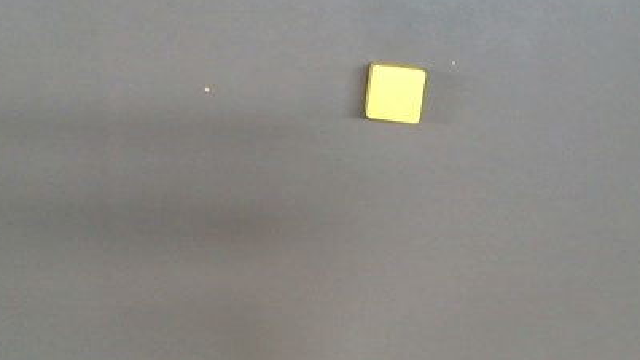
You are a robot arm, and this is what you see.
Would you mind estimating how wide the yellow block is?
5cm

